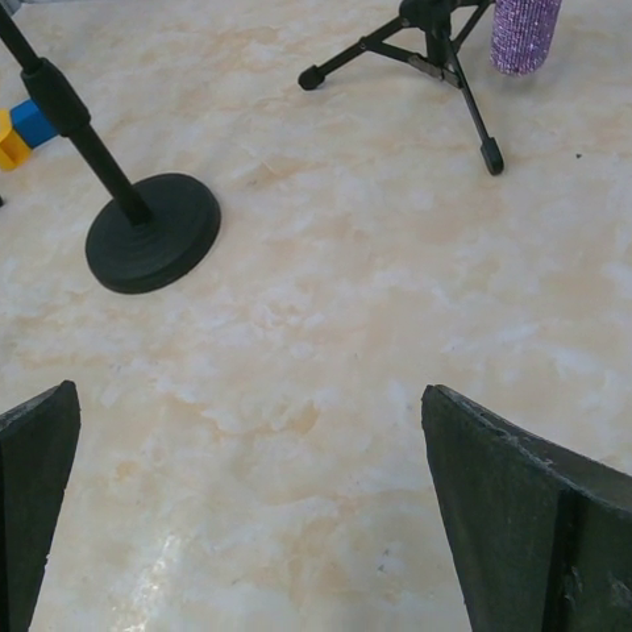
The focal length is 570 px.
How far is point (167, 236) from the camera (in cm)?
41.4
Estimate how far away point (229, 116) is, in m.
0.50
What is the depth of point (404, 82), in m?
0.45
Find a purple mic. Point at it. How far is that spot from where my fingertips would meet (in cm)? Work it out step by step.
Where the fingertips would meet: pixel (249, 398), depth ≈ 14.9 cm
Purple mic: pixel (518, 26), depth ≈ 34.6 cm
Forward = object depth − fingertip depth = 34.6 − 14.9 = 19.7 cm
Right of the fingertips ≈ 15.9 cm
Down from the fingertips ≈ -20.0 cm
Straight-line distance = √(forward² + right² + down²) = √(19.7² + 15.9² + (-20.0)²) = 32.3 cm
